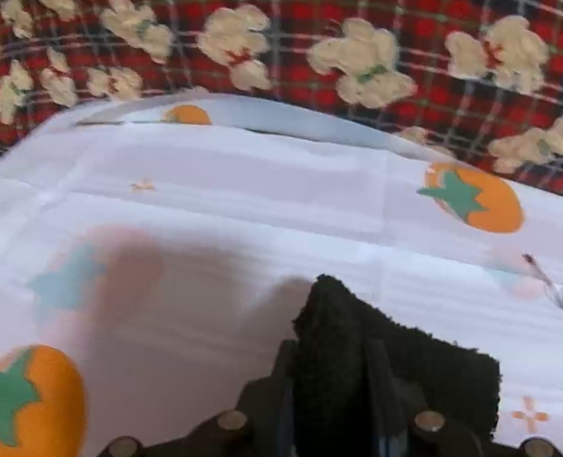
Input: Measure the spot at [450, 134] to the spot at [492, 185], straight line. Answer in meters.
Output: 0.059 m
Input: Please tell me the depth of the spot at [87, 274] as seen from the camera. Answer in meters.
Output: 0.181 m
Input: Of the spot at [531, 143] and the spot at [467, 9], which one is farther from the camera?
Output: The spot at [531, 143]
Input: how far away is the spot at [473, 384] from the camera in this shot
Answer in meters.
Output: 0.116 m
Input: What's the range from the camera to the spot at [450, 134]? Answer in meters.
Output: 0.261 m
